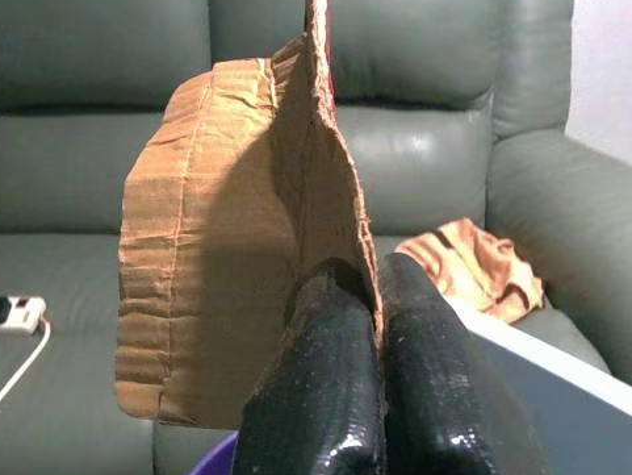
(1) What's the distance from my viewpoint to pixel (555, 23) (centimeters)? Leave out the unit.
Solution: 103
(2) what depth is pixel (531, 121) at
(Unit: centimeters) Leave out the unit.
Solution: 103
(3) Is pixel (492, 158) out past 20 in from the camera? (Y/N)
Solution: Y
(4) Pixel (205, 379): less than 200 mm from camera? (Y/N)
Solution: Y
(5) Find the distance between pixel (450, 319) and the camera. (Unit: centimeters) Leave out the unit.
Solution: 7
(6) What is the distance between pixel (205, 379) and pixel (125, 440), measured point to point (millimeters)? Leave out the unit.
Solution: 555
